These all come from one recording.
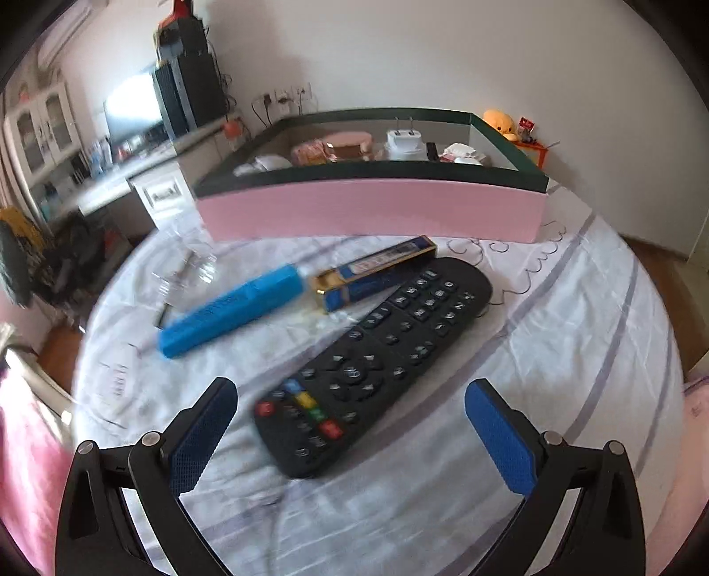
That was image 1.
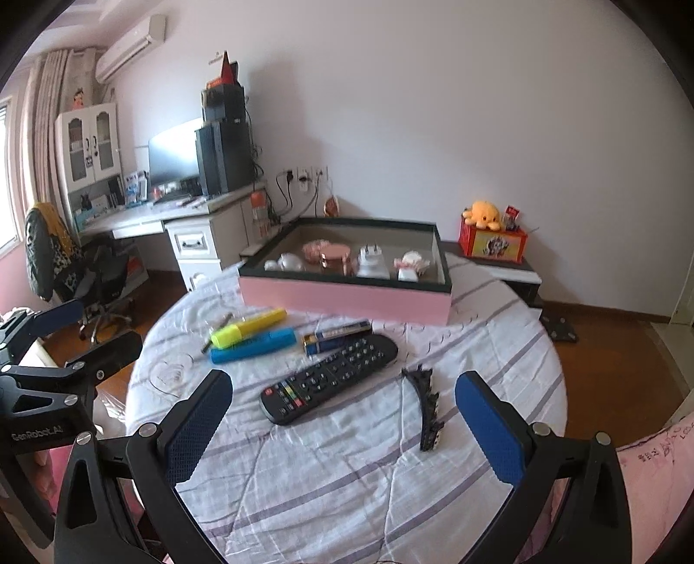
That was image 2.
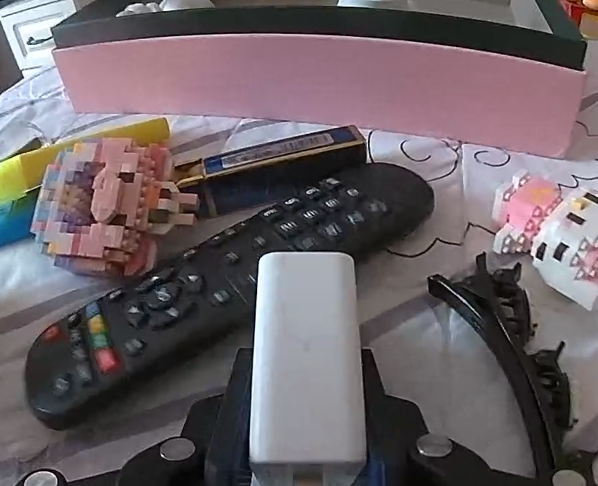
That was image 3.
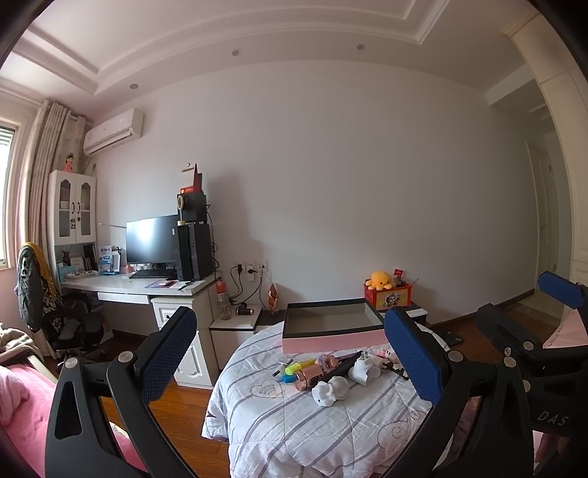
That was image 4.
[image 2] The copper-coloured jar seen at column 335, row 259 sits 0.362m from the camera.
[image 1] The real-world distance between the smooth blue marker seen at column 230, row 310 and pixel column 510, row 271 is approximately 0.177m.
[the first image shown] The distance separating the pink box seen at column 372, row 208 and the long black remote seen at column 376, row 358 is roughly 0.110m.
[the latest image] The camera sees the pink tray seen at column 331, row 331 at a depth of 0.524m.
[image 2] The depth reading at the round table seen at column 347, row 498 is 0.150m.
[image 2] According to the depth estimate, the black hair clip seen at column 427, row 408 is 0.206m from the camera.
